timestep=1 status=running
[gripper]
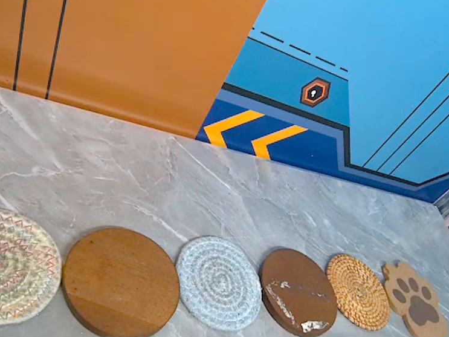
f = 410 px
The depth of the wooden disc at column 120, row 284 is 37.1 cm.
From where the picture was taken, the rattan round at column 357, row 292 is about 53.1 cm away.
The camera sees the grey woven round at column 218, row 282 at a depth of 43.0 cm.
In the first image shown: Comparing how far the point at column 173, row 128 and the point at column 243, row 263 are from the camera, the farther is the point at column 173, row 128.
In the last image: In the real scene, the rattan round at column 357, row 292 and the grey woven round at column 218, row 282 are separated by 21.7 cm, point to point.
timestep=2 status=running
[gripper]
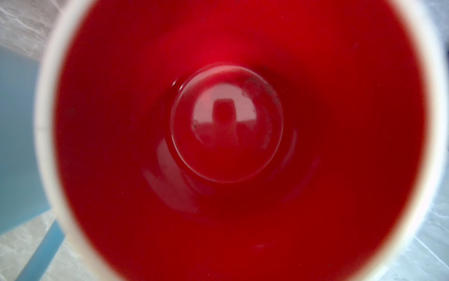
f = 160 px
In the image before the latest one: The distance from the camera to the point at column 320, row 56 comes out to 56.8 cm.
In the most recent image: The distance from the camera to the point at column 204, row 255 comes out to 6.6 cm.
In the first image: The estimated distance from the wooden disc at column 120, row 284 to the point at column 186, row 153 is 22.5 cm.
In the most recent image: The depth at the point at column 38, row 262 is 8.4 cm.
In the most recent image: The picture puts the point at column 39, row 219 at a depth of 14.2 cm.
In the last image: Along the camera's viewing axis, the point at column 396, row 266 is 12.9 cm out.
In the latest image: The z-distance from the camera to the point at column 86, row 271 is 14.2 cm.
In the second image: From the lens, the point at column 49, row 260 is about 8.6 cm away.
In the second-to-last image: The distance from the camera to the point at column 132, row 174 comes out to 48.4 cm.
